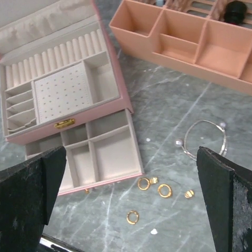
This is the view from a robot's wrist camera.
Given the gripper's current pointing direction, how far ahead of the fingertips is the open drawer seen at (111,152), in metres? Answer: 0.156 m ahead.
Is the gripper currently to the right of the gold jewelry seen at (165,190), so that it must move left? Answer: no
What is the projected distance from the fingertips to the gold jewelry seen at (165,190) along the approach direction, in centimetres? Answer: Still 8.7 cm.
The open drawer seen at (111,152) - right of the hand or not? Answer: no
